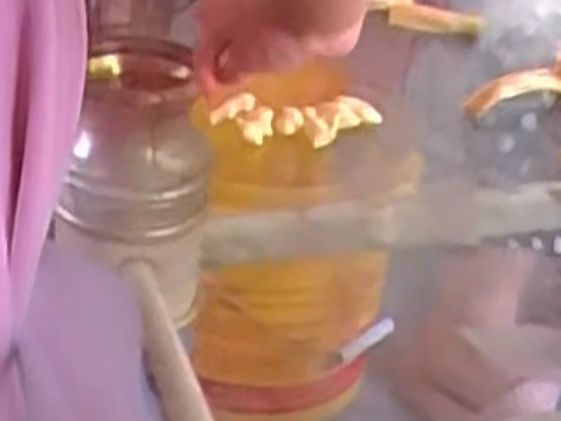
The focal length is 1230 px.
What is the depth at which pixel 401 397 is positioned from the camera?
1082mm

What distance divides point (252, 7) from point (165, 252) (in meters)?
0.15

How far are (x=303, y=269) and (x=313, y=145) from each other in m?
0.46

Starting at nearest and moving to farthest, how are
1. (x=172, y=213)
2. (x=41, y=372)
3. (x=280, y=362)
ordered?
(x=41, y=372) < (x=172, y=213) < (x=280, y=362)

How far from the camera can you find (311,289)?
100.7 cm

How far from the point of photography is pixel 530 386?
3.525 feet

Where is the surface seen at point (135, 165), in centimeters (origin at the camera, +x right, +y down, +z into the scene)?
(-6.8, -2.1, 57.6)

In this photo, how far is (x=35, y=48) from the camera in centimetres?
40.8

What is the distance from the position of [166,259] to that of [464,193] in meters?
0.17

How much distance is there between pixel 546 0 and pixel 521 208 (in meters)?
0.39

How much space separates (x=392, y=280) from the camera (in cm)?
105.6

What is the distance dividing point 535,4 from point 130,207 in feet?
1.78

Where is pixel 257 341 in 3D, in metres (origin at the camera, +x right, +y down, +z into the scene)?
(-0.019, 0.108, 1.005)

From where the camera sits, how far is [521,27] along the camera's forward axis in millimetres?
1031

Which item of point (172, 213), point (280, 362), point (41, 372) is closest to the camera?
point (41, 372)

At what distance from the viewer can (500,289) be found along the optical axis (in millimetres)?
1077

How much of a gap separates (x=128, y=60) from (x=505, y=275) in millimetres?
535

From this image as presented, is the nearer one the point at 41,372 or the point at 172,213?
the point at 41,372

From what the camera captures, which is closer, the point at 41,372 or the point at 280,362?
the point at 41,372

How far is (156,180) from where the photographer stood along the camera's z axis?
1.916 feet

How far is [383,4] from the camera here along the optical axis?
27.29 inches

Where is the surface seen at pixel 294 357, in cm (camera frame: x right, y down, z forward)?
(1.2, 12.3, 102.1)
